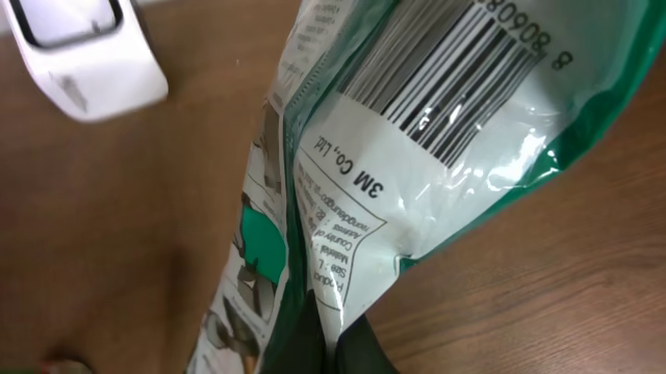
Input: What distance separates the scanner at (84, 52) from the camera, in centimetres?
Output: That's 26.2cm.
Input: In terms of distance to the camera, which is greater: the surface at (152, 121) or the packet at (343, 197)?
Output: It would be the surface at (152, 121).
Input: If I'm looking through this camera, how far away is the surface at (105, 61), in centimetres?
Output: Roughly 26.7cm.
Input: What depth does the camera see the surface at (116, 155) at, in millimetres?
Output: 300mm or so.
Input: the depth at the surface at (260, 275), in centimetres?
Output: It's 11.6cm away.
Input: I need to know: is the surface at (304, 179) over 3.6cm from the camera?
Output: Yes.
